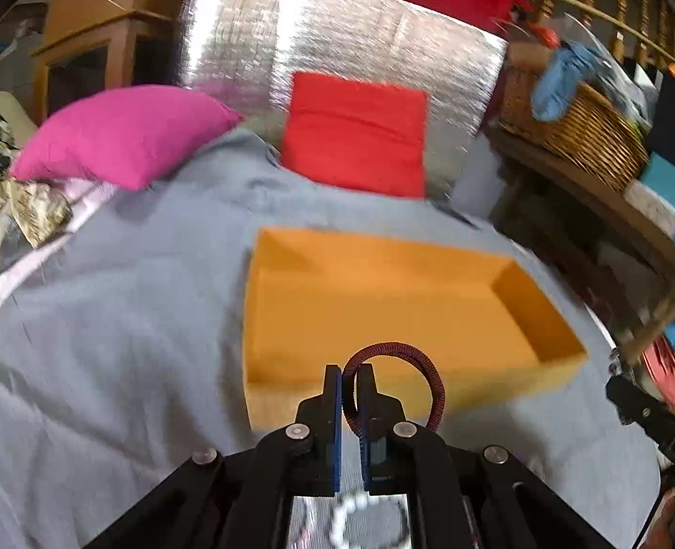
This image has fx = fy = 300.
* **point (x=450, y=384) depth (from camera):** 19.6 centimeters.
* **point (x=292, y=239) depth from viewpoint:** 33.0 centimeters.
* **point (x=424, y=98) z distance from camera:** 77.8 centimeters.
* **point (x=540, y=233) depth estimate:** 87.8 centimeters.
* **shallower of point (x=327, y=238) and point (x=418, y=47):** Point (x=327, y=238).
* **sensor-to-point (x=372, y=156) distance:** 72.4 centimeters.
